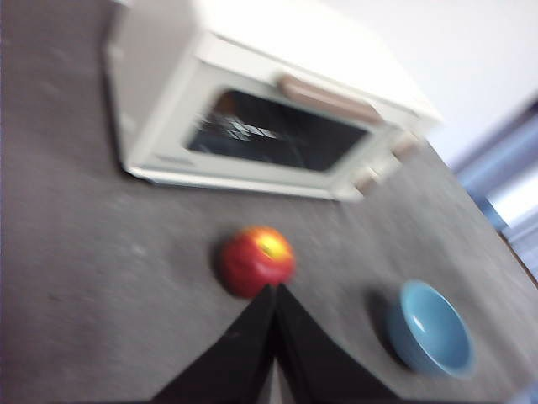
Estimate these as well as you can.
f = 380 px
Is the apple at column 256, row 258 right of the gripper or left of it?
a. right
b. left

b. left

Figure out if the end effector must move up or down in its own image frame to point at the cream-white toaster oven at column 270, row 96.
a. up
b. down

a. up

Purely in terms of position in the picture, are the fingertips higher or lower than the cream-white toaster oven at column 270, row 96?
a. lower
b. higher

a. lower

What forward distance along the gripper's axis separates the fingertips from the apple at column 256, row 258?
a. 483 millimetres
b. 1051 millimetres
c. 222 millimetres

c. 222 millimetres

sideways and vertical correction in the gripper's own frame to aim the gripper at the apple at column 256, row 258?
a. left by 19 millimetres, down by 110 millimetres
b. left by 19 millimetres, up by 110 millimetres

a. left by 19 millimetres, down by 110 millimetres

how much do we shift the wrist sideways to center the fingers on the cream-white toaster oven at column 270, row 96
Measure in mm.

Left by 6 millimetres.

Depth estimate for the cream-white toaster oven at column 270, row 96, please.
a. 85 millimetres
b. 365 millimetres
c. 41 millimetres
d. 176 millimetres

b. 365 millimetres

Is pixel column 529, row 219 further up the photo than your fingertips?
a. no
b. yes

b. yes

